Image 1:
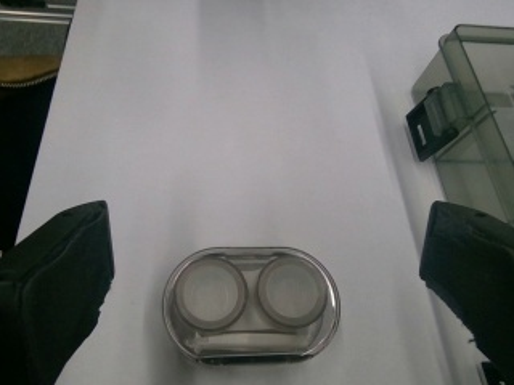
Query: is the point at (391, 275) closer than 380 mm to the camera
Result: Yes
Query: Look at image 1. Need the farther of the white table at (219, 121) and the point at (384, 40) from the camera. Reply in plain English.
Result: Of the pair the white table at (219, 121) and the point at (384, 40), the one farther out is the point at (384, 40).
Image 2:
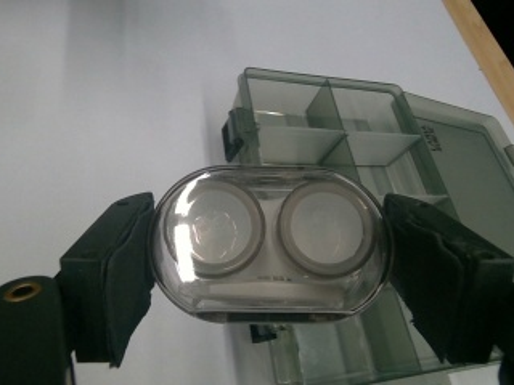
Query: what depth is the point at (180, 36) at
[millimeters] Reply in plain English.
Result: The distance between the lens and the point at (180, 36) is 290 mm.
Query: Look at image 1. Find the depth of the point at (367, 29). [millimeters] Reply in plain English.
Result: In camera coordinates, the point at (367, 29) has a depth of 224 mm.
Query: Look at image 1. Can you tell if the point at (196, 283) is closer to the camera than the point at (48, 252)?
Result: No
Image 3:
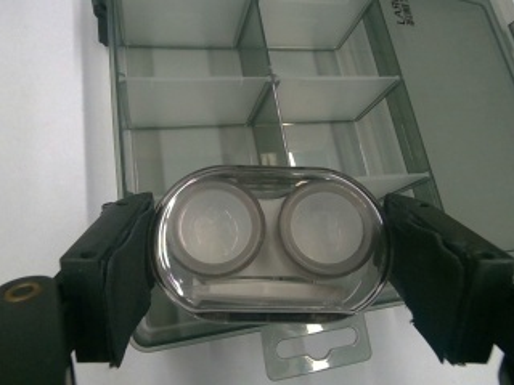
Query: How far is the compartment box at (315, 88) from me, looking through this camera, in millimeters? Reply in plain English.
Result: In camera coordinates, the compartment box at (315, 88) has a depth of 161 mm.
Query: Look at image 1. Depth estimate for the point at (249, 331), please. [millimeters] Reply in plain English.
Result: The point at (249, 331) is at a depth of 122 mm.
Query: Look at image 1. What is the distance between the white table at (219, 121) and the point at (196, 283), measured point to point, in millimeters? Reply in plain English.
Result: As the crow flies, the white table at (219, 121) to the point at (196, 283) is 88 mm.
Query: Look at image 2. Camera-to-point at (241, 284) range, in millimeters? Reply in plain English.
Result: The estimated depth of the point at (241, 284) from the camera is 76 mm.
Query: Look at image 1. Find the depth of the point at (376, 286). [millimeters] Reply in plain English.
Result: Judging by eye, the point at (376, 286) is 152 mm from the camera.
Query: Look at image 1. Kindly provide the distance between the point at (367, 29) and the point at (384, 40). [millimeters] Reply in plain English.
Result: The vector from the point at (367, 29) to the point at (384, 40) has a length of 13 mm.
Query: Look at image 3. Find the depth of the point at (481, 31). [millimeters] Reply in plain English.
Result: Relative to the camera, the point at (481, 31) sits at a depth of 249 mm.
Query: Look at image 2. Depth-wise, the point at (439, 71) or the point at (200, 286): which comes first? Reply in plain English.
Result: Between the point at (200, 286) and the point at (439, 71), the nearer to the camera turns out to be the point at (200, 286).
